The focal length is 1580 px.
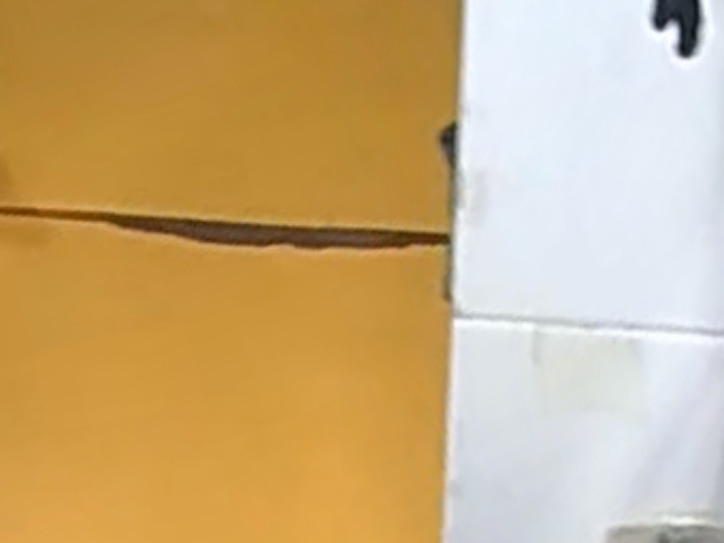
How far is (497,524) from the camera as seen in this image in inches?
28.90

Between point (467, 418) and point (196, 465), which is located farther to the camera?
point (196, 465)

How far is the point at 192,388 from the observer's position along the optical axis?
1927mm

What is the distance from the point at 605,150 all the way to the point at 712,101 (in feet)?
0.140

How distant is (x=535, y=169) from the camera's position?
0.602 meters

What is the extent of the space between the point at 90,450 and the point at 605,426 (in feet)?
4.328

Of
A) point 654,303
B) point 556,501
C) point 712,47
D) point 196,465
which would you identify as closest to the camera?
point 712,47

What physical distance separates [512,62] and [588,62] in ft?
0.089

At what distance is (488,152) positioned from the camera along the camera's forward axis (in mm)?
598

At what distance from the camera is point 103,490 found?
188.3 centimetres

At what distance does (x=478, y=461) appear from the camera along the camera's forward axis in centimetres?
71.2

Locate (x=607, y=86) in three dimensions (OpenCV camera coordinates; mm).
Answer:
(88, -67, 575)

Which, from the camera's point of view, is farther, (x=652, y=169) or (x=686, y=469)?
(x=686, y=469)

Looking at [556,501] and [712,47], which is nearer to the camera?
[712,47]

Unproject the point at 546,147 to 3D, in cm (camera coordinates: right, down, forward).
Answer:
(6.9, -4.6, 59.7)

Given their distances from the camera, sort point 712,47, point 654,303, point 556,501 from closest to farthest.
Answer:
point 712,47, point 654,303, point 556,501

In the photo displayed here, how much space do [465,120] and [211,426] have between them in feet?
4.452

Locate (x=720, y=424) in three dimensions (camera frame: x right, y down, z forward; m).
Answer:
(0.150, 0.064, 0.665)

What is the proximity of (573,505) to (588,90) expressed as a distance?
22.0cm

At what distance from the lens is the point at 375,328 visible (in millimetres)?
1912

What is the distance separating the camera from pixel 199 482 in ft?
6.122

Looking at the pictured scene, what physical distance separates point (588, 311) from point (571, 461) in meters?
0.087

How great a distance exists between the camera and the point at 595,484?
0.704m
